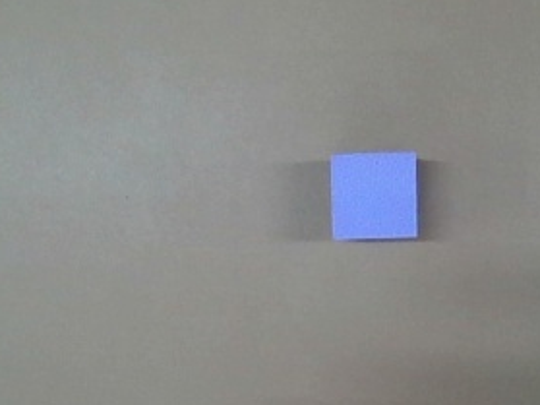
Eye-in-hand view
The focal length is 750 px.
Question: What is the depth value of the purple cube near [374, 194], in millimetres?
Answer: 531mm

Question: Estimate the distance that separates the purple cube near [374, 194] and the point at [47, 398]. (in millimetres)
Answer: 314mm

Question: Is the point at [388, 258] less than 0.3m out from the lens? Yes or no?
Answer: no

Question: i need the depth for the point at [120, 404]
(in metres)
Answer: 0.610m

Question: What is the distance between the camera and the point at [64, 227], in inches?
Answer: 24.2in

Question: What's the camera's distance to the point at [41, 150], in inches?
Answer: 24.3in

